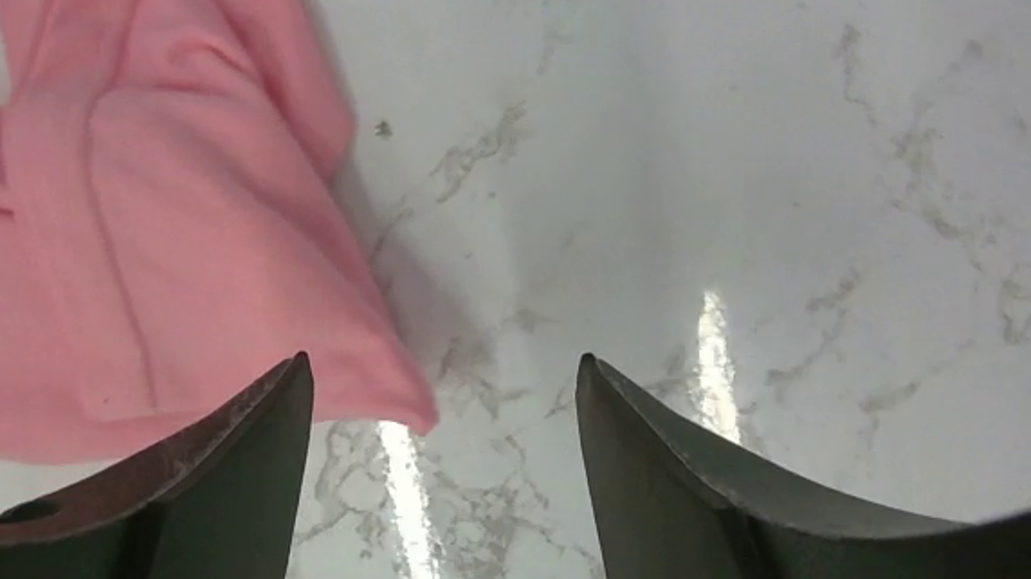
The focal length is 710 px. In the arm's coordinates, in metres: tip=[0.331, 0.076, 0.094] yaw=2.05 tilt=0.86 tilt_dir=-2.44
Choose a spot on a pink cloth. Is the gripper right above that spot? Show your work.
Pink cloth: pixel (112, 246)
Going straight down, the gripper lands at: (508, 336)
Offset right in the image ≈ -0.118 m
Offset up in the image ≈ 0.031 m
Image right, in the arm's axes = (cos(yaw), sin(yaw)) = (cos(2.05), sin(2.05)) = (-0.461, 0.887)
Image up, in the arm's axes = (-sin(yaw), cos(yaw)) = (-0.887, -0.461)
Move = offset right · image right + offset up · image up = -0.118 · (-0.461, 0.887) + 0.031 · (-0.887, -0.461) = (0.027, -0.119) m
Goal = tip + move = (0.331, 0.076) + (0.027, -0.119) = (0.358, -0.043) m
Length of the move = √(0.027² + (-0.119)²) = 0.122 m
Lined up (within 0.02 m)? 0.122 ≥ 0.02, so no
